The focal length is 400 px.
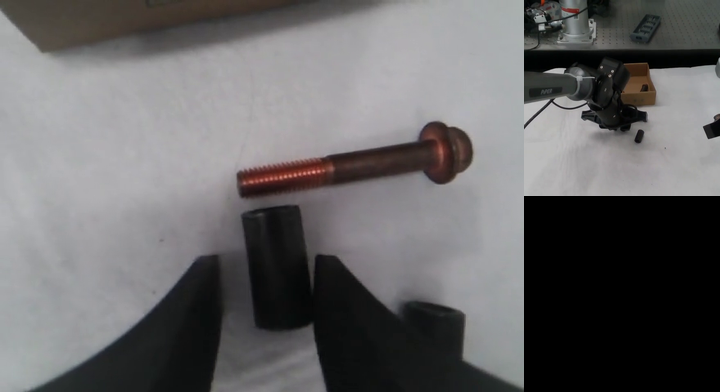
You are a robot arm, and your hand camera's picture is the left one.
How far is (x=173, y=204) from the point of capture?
128mm

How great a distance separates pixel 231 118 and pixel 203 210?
0.104 feet

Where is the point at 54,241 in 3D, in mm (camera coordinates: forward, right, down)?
(120, -61, 19)

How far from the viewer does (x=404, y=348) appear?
0.233 ft

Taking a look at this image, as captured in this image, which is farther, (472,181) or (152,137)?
(472,181)

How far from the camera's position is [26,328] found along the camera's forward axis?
117 millimetres

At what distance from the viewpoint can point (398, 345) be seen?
2.85 inches

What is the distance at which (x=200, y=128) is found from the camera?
0.432ft

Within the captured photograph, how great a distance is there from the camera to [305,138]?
13.9 cm

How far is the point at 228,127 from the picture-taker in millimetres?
133

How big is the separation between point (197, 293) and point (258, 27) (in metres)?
0.091

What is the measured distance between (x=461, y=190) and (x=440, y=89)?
1.49 inches

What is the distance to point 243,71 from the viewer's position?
0.445 ft

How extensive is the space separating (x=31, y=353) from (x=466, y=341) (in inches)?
5.62

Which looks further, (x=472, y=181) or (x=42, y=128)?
(x=472, y=181)

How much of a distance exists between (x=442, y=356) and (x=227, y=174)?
0.271 ft

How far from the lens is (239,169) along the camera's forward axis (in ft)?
0.438

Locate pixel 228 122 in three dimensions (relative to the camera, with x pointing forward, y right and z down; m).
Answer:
(0.134, -0.011, -0.018)

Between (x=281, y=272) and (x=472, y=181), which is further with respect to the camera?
(x=472, y=181)

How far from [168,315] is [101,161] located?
61mm

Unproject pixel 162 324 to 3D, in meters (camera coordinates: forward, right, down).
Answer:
(0.080, -0.020, 0.029)
